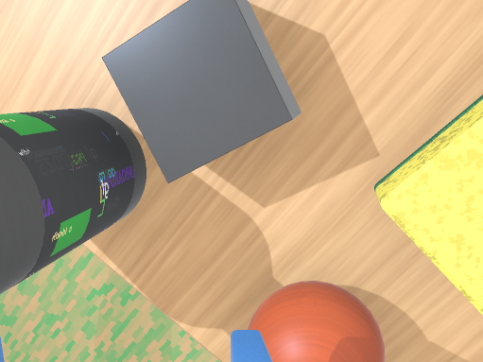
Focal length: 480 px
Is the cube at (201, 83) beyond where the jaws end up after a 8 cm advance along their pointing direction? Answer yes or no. No.
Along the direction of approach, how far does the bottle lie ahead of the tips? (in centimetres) Approx. 0.9 cm.
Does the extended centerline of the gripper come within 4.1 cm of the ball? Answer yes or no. No.
